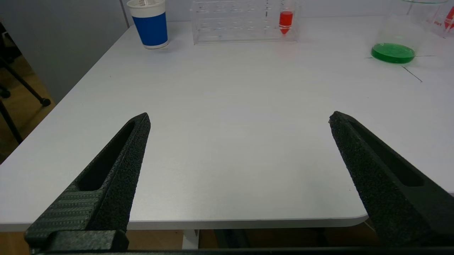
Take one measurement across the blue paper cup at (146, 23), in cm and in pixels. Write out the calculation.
True span ≈ 6.6 cm
Edge pixels: (135, 25), (166, 22)
Span in pixels = sqrt((166 - 135)^2 + (25 - 22)^2) = 31 px
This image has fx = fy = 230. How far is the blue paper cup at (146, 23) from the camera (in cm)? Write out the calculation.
Depth = focal length * true span / span in pixels = 230 * 6.6 / 31 = 49.0 cm
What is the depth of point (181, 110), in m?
0.34
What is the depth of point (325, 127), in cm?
30.3
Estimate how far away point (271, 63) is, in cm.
44.3
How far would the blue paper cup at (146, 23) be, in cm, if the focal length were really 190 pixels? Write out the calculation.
Depth = focal length * true span / span in pixels = 190 * 6.6 / 31 = 40.5 cm
